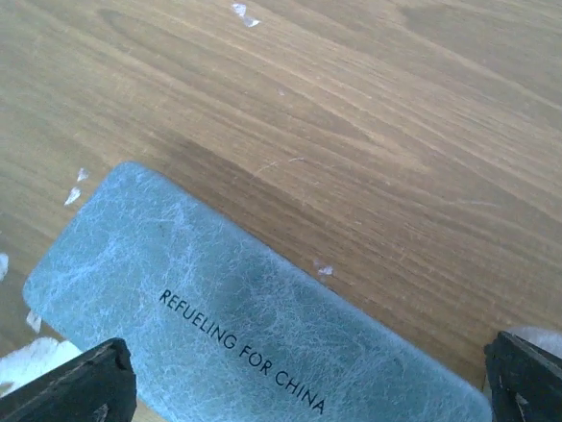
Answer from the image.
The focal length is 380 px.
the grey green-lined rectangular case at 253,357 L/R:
left
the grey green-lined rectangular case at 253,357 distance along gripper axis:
2.0 centimetres
